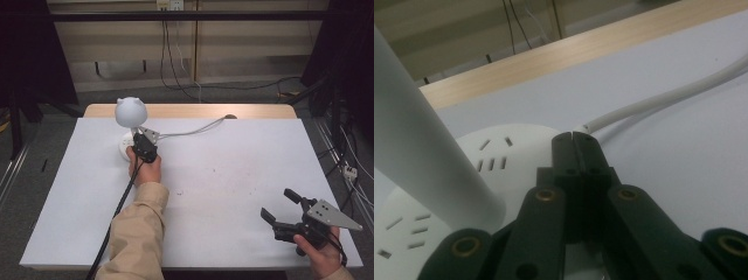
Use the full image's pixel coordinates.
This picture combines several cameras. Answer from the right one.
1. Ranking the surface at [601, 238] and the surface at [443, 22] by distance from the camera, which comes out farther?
the surface at [443, 22]
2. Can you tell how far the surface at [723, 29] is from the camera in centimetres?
about 21.1cm
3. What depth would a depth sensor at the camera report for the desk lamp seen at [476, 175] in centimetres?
about 8.7cm
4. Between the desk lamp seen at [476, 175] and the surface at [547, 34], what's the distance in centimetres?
about 134.2cm
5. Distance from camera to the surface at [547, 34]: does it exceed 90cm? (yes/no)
yes
